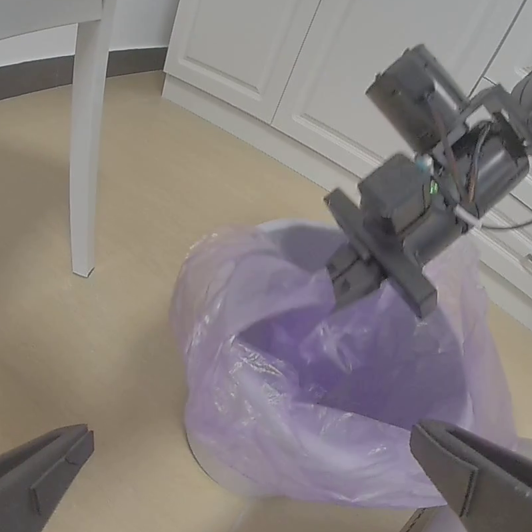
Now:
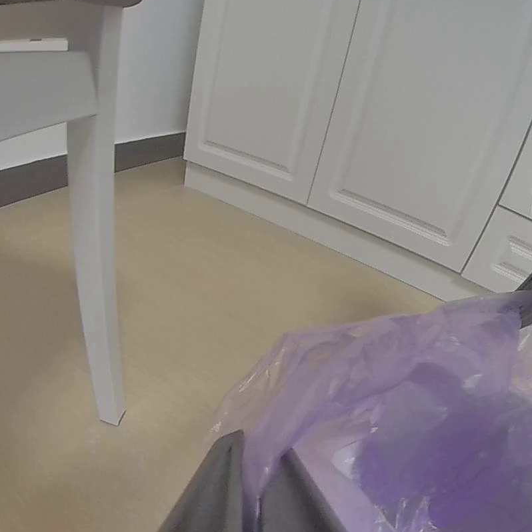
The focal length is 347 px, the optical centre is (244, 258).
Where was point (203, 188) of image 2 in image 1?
[178, 99]
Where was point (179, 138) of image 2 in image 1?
[162, 52]
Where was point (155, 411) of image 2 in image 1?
[118, 270]
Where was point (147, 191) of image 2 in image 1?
[128, 98]
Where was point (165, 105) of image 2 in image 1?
[153, 22]
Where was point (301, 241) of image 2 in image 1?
[263, 156]
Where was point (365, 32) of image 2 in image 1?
out of view
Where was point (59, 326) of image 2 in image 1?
[42, 202]
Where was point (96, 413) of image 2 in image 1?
[70, 268]
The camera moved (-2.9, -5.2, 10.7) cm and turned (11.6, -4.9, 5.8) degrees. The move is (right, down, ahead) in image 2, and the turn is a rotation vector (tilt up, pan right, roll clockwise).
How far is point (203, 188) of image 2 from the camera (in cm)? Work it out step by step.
In image 1: (178, 99)
Lens distortion: too large to triangulate
Estimated depth ≈ 100.5 cm
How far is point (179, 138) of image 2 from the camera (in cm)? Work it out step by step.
In image 1: (162, 52)
Lens distortion: too large to triangulate
Estimated depth ≈ 122.1 cm
